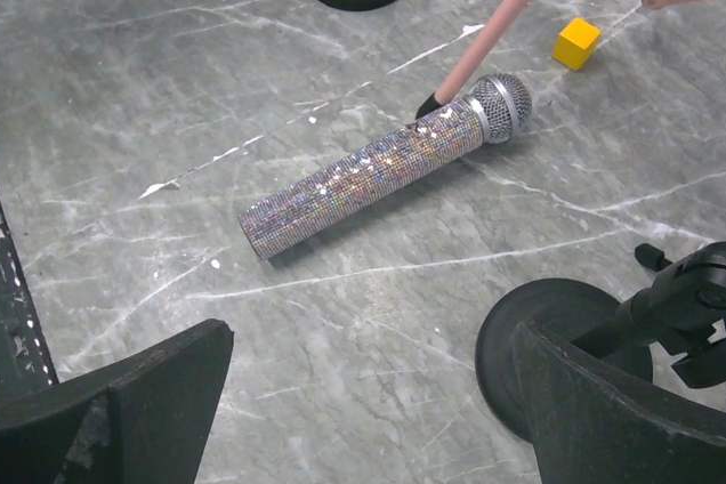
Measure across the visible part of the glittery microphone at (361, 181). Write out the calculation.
Physical size: about 22.6 cm
Edges: (251, 243), (527, 91)
Apparent size = sqrt((527 - 251)^2 + (243 - 91)^2) = 315 px
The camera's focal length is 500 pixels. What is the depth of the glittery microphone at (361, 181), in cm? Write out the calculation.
Distance from the camera = focal length * physical size / apparent size = 500 * 22.6 / 315 = 35.9 cm
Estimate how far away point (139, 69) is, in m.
0.44
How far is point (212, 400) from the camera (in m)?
0.14
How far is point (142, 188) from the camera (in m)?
0.40
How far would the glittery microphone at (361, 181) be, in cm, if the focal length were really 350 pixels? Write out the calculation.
Distance from the camera = focal length * physical size / apparent size = 350 * 22.6 / 315 = 25.1 cm
